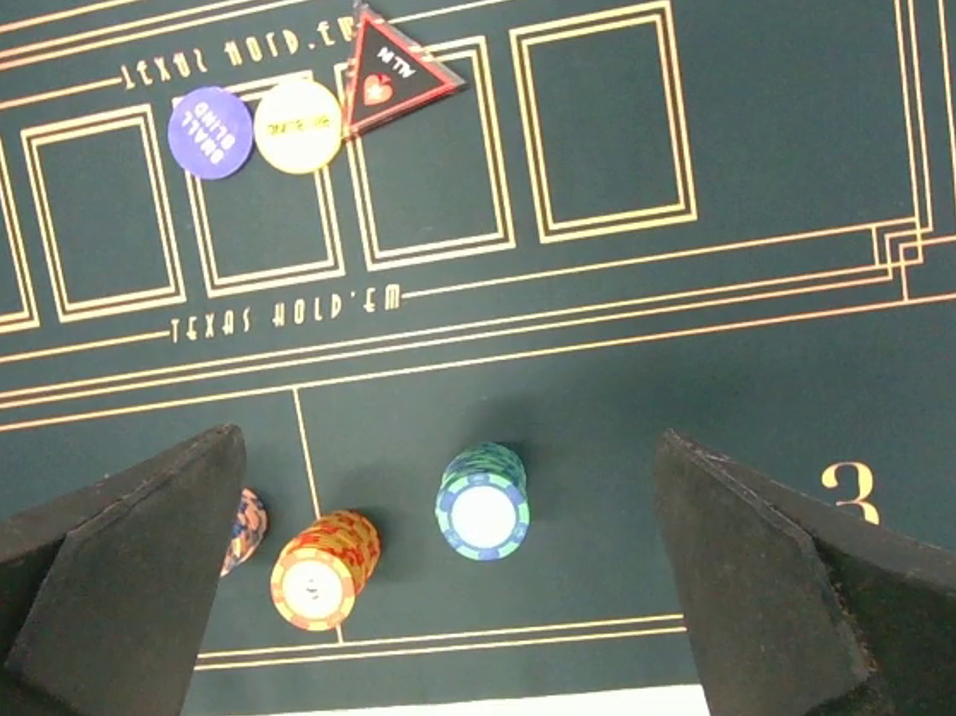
Query: To tow the yellow disc closer to the centre of the photo, which side of it should the rope be tied to, left or right?
Result: Right.
Query: If someone blew on the yellow disc from the side facing away from the middle of the photo, which way would it drift in the image, left or right?
Result: Right.
